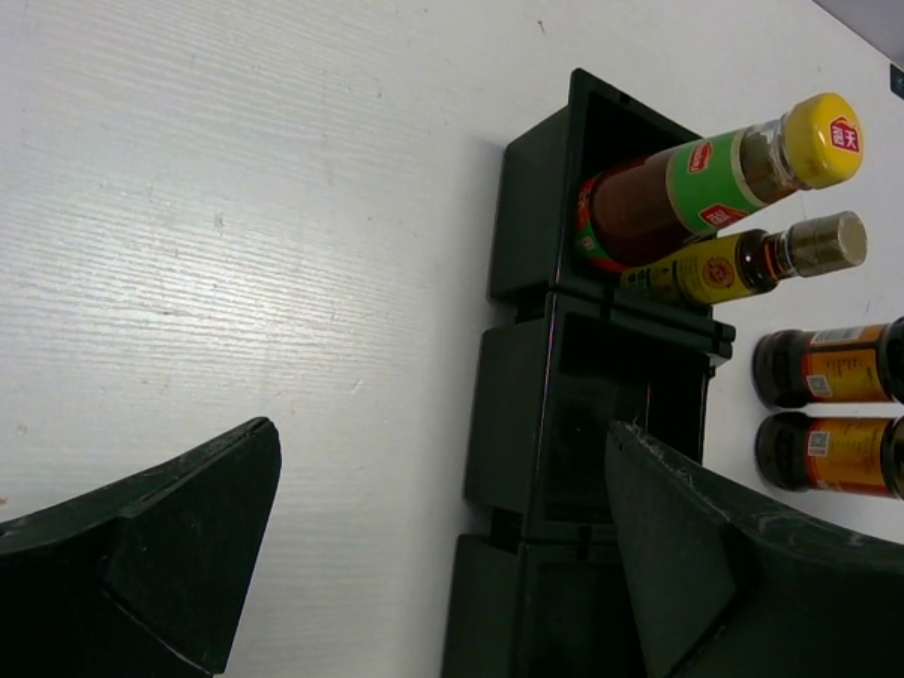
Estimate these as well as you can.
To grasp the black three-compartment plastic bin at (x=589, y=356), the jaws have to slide right.
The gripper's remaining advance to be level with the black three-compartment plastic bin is 6.4 inches.
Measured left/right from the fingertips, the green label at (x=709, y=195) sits 4.3 inches right.
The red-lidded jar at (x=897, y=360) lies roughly 15.2 inches from the fingertips.
